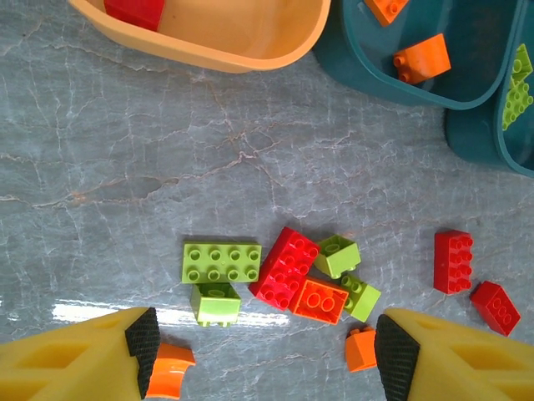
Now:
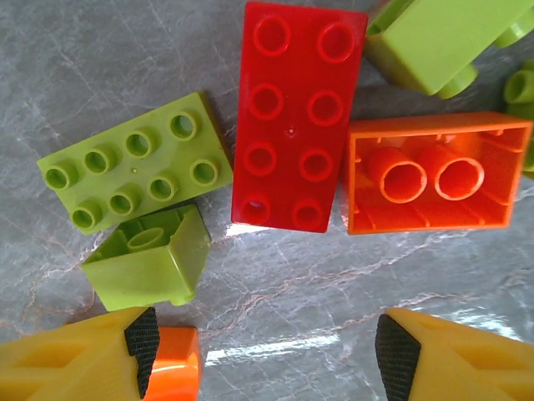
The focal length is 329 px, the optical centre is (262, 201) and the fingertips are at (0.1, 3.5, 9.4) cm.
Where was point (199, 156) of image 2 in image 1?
[252, 268]
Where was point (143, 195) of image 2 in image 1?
[223, 274]
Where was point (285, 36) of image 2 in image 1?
[302, 245]
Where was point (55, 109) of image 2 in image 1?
[197, 225]
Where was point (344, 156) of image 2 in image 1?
[302, 286]
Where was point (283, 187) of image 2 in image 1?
[281, 290]
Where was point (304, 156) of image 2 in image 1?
[292, 282]
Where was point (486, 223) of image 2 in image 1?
[331, 321]
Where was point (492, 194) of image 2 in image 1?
[334, 312]
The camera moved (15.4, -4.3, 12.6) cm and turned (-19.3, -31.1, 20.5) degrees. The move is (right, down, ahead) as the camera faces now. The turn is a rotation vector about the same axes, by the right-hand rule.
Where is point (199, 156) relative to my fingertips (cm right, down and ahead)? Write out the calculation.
Same point in image 1: (252, 268)
Lens distortion: small
With the camera's turn undone = (252, 268) rotated by (19.3, 31.1, -20.5) degrees = (451, 120)
Disparity in x = 451 - 199 = 252 px
Pixels from centre = 451 - 262 = 189 px
Depth = (focal length * move right - pixels from centre * move ahead) / disparity = (329 * 15.4 - 189 * 12.6) / 252 = (5066.6 - 2381.4) / 252 = 2685.2 / 252 = 10.7 cm
Right of the camera = (x - centre x) * depth / focal length = (199 - 262) * 10.7 / 329 = -2.0 cm
Down from the camera = (y - centre y) * depth / focal length = (156 - 201) * 10.7 / 329 = -1.5 cm
Offset = (right, down, depth) - fingertips = (-2.0, -1.5, 10.7) - (0.1, 3.5, 9.4) = (-2.1, -5.0, 1.3) cm
Is that point where the fingertips would close? no
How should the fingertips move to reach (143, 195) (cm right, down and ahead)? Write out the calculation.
Same point in image 1: (223, 274)
Lens distortion: small
With the camera's turn undone = (223, 274) rotated by (19.3, 31.1, -20.5) degrees = (418, 138)
Disparity in x = 418 - 143 = 275 px
Pixels from centre = 418 - 262 = 156 px
Depth = (focal length * move right - pixels from centre * move ahead) / disparity = (329 * 15.4 - 156 * 12.6) / 275 = (5066.6 - 1965.6) / 275 = 3101 / 275 = 11.3 cm
Right of the camera = (x - centre x) * depth / focal length = (143 - 262) * 11.3 / 329 = -4.1 cm
Down from the camera = (y - centre y) * depth / focal length = (195 - 201) * 11.3 / 329 = -0.2 cm
Offset = (right, down, depth) - fingertips = (-4.1, -0.2, 11.3) - (0.1, 3.5, 9.4) = (-4.2, -3.7, 1.9) cm
Is that point where the fingertips would close? no
